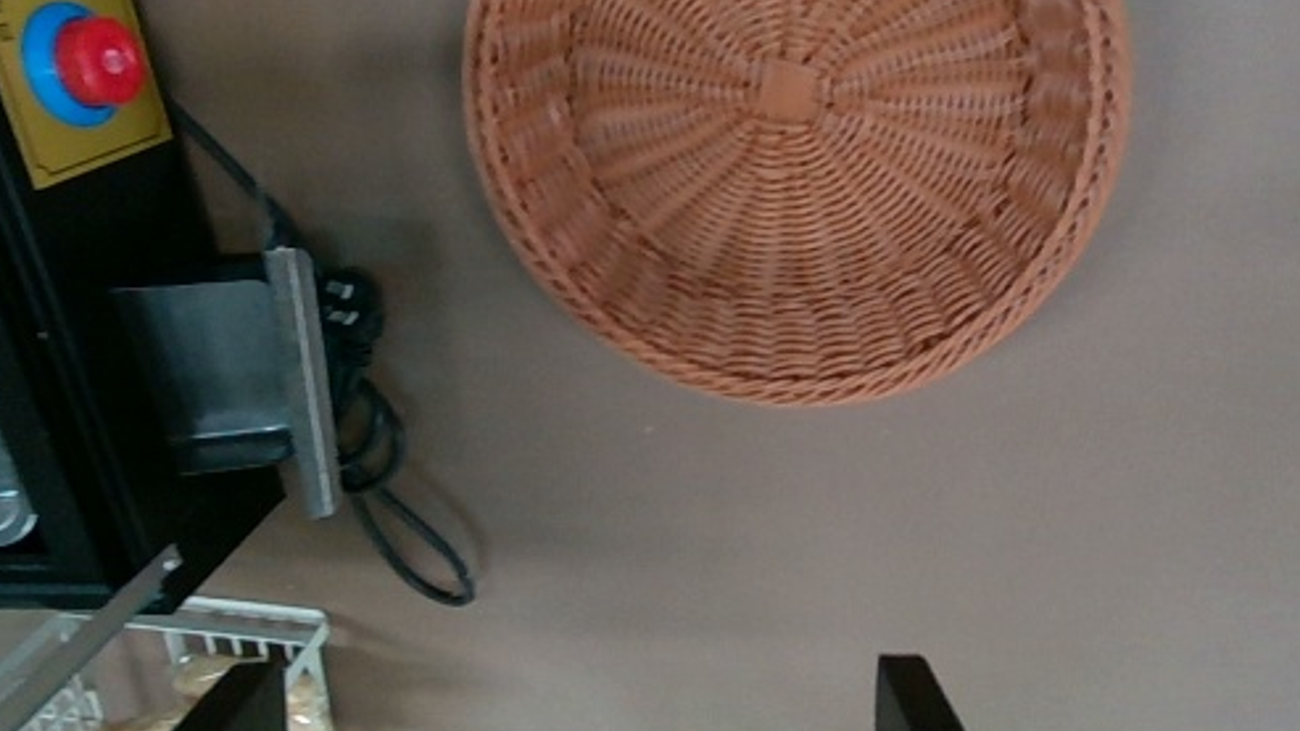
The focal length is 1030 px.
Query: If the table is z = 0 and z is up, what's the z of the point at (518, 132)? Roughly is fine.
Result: It's 0.04 m up.
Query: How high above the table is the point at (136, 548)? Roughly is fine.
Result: It's 0.14 m up.
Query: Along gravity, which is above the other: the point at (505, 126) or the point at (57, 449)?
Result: The point at (57, 449) is higher.
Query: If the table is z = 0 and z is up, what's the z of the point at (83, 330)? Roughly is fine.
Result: It's 0.12 m up.
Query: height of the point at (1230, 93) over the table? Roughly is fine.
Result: Its height is 0.00 m.
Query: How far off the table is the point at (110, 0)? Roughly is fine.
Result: It's 0.03 m up.
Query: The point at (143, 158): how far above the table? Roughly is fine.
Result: It's 0.04 m up.
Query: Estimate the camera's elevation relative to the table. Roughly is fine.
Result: It's 0.50 m up.
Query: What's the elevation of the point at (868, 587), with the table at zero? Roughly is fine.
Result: Its height is 0.00 m.
